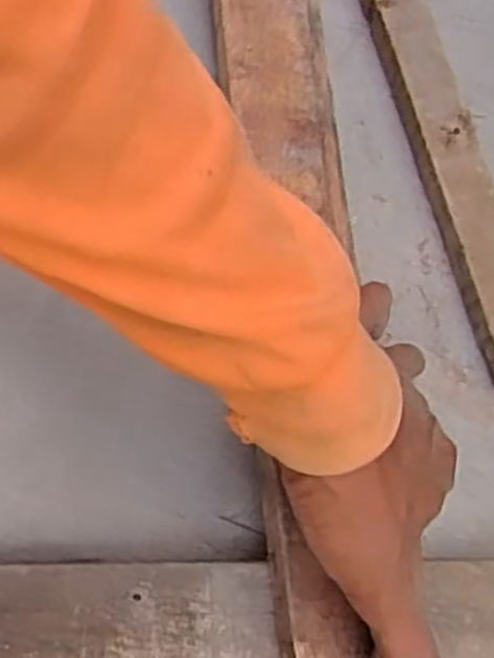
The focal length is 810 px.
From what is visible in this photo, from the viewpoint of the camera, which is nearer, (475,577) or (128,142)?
(128,142)

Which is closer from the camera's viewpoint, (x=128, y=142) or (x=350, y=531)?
(x=128, y=142)

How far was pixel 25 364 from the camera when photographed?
41.4cm

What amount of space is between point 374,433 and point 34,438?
0.695 feet

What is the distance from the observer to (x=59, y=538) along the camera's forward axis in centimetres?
39.7

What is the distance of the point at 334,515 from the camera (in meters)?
0.277

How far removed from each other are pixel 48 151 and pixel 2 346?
0.828ft

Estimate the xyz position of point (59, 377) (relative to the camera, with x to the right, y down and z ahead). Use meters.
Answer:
(-0.097, 0.025, 0.415)

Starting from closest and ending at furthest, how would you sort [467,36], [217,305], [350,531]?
[217,305], [350,531], [467,36]

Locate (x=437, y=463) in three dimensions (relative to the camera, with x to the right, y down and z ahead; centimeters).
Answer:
(7.2, 5.0, 32.5)

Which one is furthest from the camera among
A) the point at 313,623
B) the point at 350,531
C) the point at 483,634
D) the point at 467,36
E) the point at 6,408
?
the point at 467,36

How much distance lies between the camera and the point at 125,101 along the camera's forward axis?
179 millimetres

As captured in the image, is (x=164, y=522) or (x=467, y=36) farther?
(x=467, y=36)

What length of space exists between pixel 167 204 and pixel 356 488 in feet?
0.403

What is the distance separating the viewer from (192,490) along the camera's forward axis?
16.24 inches

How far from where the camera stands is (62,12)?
0.529 ft

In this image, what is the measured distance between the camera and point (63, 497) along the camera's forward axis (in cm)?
40.4

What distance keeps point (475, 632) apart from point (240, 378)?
0.651 feet

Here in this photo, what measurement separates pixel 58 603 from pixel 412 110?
1.012 feet

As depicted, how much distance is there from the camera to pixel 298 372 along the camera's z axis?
23.6 cm

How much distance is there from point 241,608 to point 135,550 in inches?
2.55

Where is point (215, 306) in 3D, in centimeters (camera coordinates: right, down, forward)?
(-0.9, -0.6, 21.9)

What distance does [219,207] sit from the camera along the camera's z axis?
20.7cm
